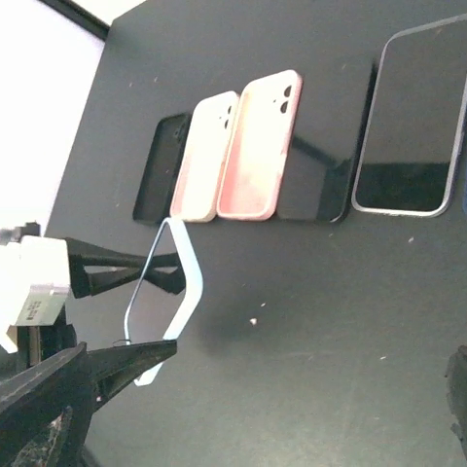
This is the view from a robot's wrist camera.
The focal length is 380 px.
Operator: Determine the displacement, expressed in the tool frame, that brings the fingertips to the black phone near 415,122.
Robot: Right by 10.8 centimeters, up by 2.5 centimeters, forward by 21.6 centimeters
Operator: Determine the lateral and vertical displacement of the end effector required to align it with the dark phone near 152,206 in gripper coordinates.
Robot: Left by 14.8 centimeters, down by 11.0 centimeters
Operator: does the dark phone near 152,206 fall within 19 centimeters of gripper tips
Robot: Nope
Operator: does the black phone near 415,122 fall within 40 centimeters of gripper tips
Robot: Yep
